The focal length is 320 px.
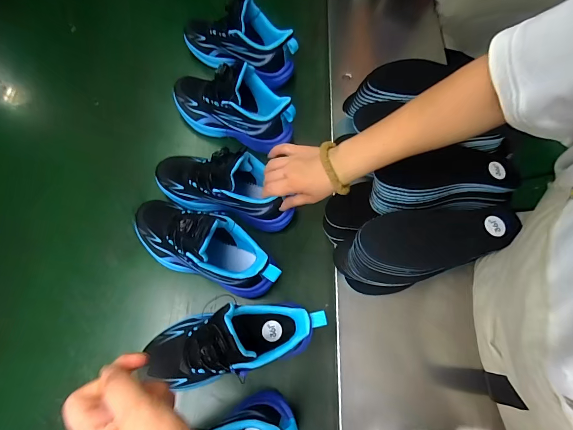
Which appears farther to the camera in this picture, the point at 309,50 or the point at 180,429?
the point at 309,50

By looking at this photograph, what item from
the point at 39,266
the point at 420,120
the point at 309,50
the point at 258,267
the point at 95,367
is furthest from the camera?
the point at 309,50

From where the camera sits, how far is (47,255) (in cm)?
48.5

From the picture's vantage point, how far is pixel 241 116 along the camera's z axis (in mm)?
508

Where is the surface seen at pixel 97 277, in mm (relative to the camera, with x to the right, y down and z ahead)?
(-284, 94, 472)

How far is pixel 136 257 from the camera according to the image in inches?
19.29

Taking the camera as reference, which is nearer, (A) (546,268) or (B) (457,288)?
(A) (546,268)

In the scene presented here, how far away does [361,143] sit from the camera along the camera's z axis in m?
0.38

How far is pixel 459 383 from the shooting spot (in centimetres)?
45.1

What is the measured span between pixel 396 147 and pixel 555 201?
15.4 centimetres

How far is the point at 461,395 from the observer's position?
44.7 centimetres

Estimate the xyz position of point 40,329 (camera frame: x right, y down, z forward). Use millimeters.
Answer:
(-350, 163, 447)

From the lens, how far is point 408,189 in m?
0.42

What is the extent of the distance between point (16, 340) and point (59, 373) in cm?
8.0

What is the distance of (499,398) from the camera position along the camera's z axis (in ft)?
1.17

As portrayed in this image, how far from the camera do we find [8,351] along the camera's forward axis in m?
0.43

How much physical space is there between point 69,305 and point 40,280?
0.193 feet

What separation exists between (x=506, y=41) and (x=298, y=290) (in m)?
0.38

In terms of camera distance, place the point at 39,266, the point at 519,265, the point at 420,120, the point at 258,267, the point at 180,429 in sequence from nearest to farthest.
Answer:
the point at 180,429, the point at 519,265, the point at 420,120, the point at 258,267, the point at 39,266

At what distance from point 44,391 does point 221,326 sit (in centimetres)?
29.8

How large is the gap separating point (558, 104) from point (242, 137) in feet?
1.41

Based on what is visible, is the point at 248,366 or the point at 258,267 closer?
the point at 248,366

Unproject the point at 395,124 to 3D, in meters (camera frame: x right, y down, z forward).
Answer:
(0.122, -0.101, 0.353)
